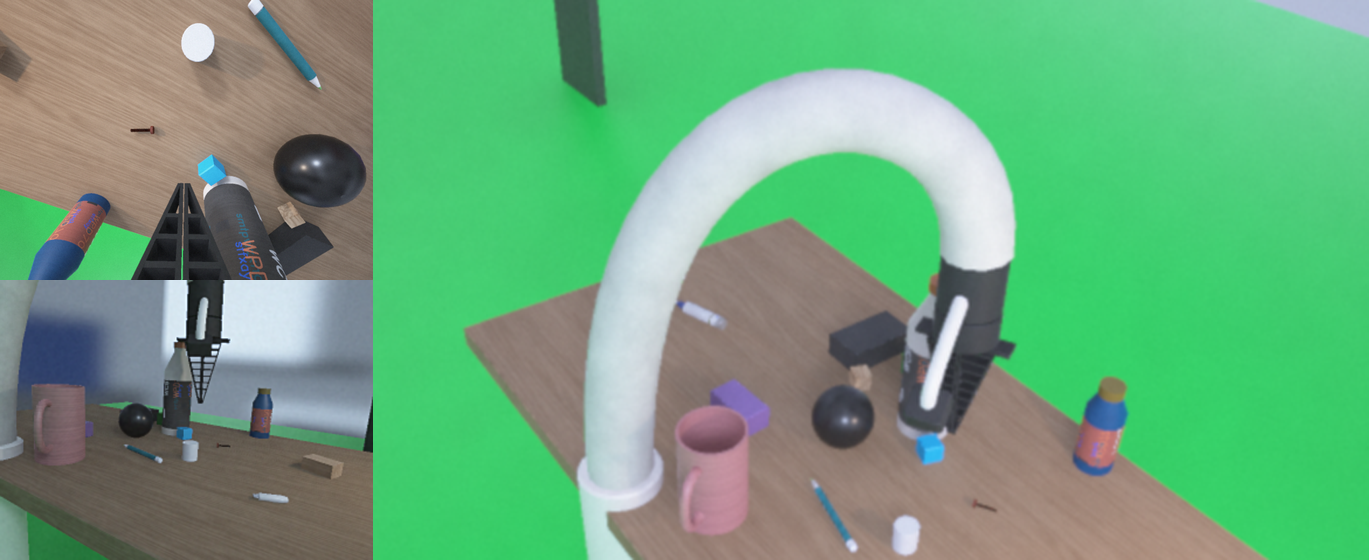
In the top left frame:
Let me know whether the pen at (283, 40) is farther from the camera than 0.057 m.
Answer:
Yes
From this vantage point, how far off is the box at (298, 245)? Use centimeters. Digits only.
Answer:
23.4
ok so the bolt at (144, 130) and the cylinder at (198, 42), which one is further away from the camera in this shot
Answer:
bolt
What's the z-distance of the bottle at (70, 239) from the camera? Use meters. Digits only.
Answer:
0.186
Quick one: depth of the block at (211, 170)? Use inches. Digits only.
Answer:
7.4
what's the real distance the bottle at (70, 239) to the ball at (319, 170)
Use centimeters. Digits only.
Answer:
26.7
